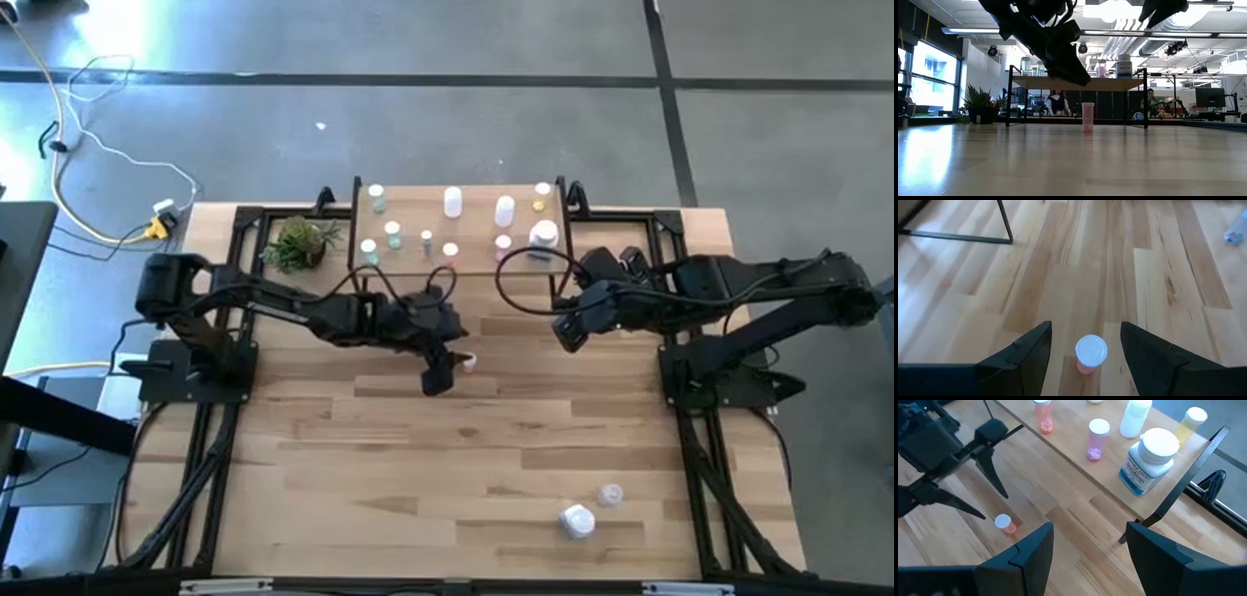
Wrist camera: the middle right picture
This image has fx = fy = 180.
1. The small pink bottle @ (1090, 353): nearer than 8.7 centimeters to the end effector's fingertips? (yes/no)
yes
